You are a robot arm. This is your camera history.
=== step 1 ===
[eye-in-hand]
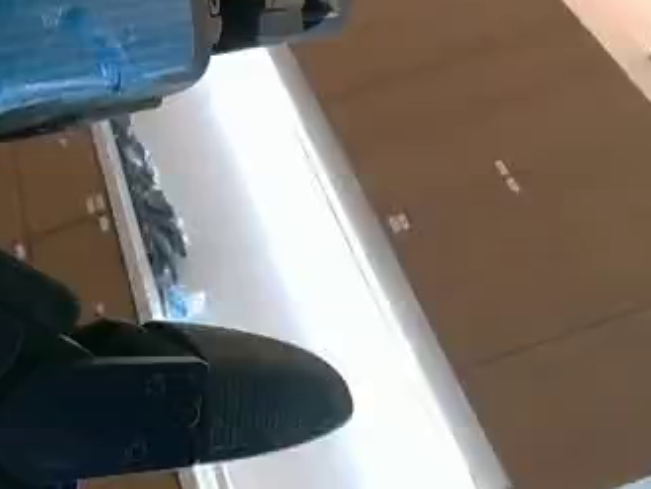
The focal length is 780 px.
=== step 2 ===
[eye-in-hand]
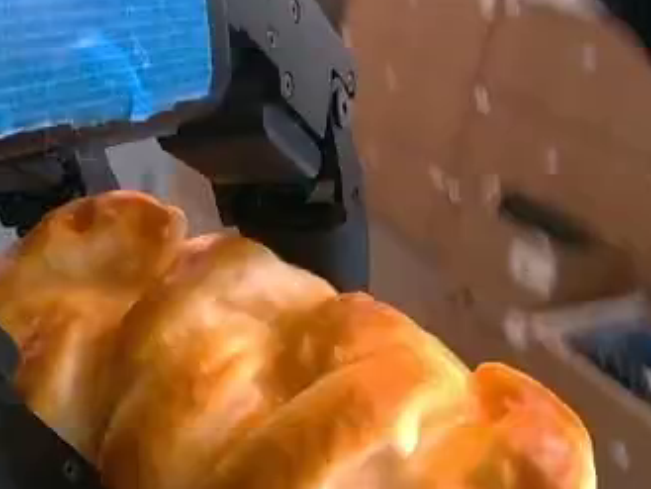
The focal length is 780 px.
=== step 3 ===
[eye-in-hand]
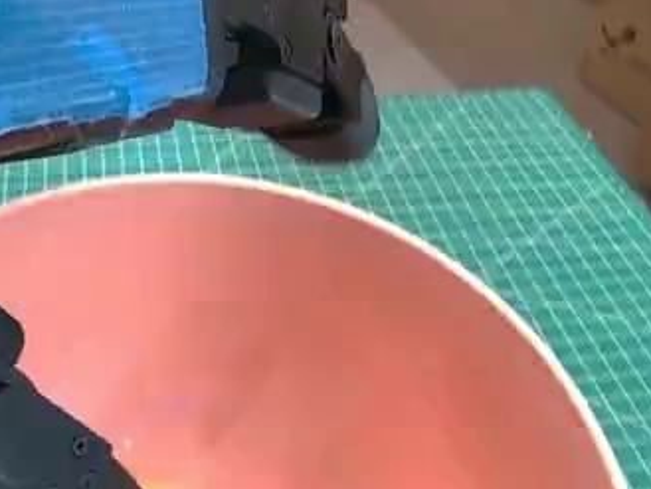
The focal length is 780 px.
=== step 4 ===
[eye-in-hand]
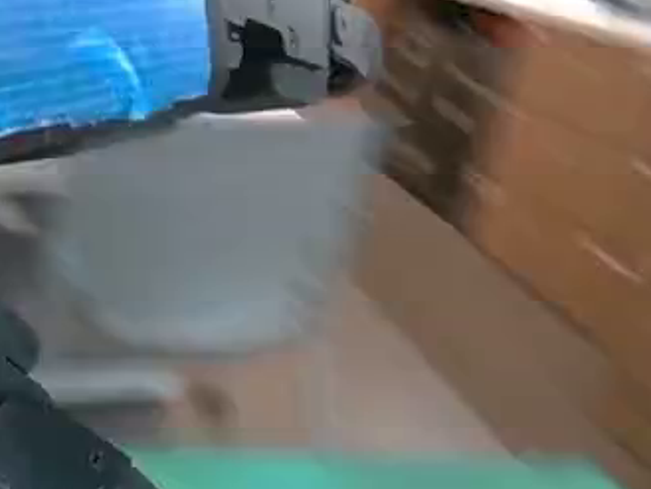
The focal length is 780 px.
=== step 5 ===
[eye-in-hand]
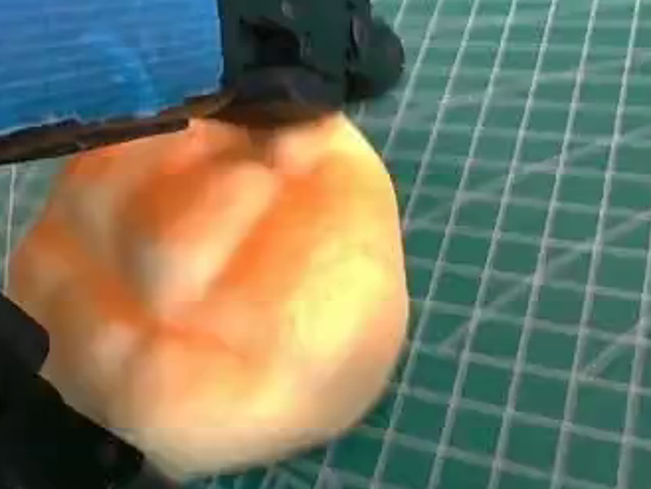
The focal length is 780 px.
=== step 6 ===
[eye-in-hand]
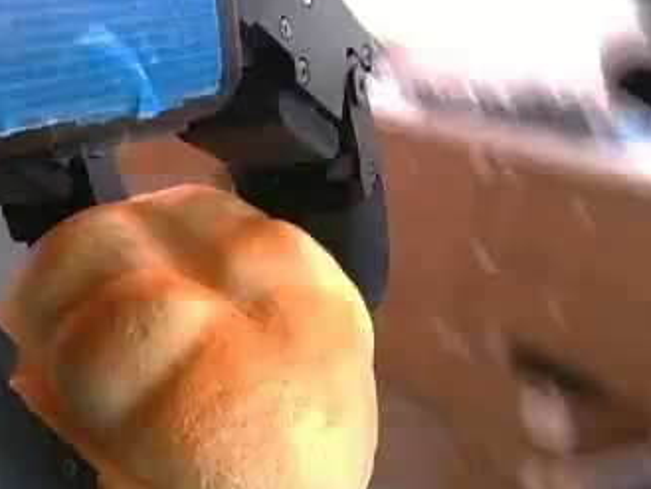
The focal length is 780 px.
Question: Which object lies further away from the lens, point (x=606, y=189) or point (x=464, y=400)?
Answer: Point (x=464, y=400)

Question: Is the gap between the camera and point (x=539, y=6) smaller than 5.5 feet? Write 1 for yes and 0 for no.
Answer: 0

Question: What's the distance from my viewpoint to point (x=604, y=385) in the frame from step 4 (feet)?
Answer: Approximately 7.2 feet

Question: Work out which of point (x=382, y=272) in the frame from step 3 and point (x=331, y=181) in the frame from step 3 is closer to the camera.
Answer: Point (x=382, y=272) in the frame from step 3

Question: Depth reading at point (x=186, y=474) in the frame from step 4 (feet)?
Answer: Approximately 1.6 feet

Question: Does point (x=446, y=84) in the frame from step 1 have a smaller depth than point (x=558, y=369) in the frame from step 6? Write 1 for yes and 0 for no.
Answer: 0

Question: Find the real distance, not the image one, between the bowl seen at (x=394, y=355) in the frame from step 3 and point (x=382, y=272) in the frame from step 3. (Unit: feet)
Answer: Approximately 0.1 feet

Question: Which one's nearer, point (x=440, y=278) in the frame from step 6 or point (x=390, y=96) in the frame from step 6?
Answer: Point (x=440, y=278) in the frame from step 6

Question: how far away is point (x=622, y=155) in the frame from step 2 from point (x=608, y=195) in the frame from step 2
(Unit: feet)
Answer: Approximately 0.3 feet

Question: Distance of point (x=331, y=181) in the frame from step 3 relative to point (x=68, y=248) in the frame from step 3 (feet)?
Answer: Approximately 0.6 feet

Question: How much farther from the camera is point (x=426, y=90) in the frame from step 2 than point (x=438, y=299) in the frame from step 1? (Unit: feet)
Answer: 1.4 feet

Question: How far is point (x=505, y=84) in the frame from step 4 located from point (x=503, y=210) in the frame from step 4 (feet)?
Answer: Approximately 1.5 feet

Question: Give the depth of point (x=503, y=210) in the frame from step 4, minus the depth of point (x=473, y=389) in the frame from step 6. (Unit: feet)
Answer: 1.6 feet

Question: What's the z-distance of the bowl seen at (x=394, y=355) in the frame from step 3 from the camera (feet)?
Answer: Approximately 0.8 feet

